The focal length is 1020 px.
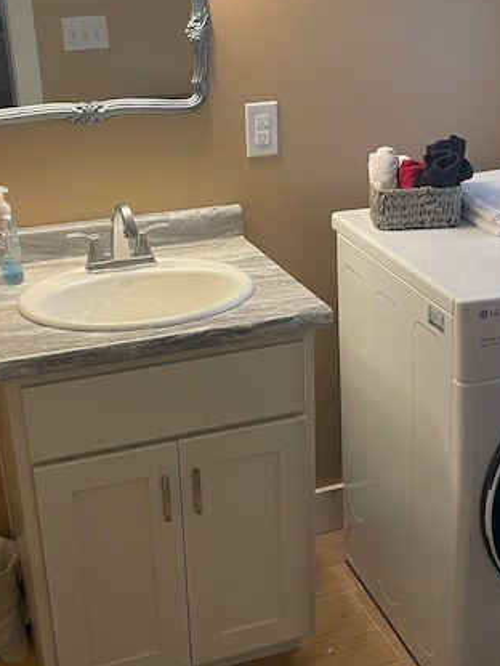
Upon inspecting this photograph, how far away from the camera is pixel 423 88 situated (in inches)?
95.4

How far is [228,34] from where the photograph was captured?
2238 mm

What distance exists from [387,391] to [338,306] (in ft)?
1.03

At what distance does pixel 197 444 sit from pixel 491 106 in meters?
1.17

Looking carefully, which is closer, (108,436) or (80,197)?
(108,436)

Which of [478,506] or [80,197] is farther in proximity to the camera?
[80,197]

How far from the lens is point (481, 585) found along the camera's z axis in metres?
1.93

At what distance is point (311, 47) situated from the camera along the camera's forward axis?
7.57 ft

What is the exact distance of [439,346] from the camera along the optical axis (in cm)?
183

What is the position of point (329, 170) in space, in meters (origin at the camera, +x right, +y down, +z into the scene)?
(0.19, -0.38, 2.41)

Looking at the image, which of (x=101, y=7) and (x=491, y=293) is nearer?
(x=491, y=293)

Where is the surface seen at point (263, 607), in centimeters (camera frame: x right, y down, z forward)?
(3, 57, 210)

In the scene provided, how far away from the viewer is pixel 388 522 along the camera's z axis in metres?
2.22

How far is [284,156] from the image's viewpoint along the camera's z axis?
7.75ft

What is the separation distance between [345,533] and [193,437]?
2.61 ft

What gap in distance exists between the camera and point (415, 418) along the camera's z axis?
6.51ft

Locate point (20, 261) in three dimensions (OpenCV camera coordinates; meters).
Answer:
(-0.47, -0.14, 2.12)

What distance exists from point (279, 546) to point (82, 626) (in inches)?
16.5

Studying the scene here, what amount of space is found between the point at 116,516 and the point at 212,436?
0.23m

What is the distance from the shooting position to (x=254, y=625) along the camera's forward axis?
6.92ft

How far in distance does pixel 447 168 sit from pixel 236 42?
54 cm
